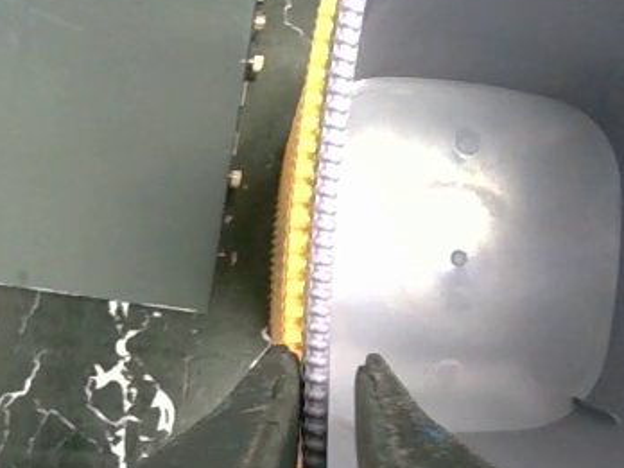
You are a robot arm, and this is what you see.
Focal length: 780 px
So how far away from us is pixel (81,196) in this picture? 42.1cm
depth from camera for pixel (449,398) 43.8cm
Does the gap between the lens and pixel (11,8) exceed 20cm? Yes
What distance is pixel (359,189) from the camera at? 43.1cm
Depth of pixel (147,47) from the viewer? 42.8cm
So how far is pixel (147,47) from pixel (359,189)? 13.8cm
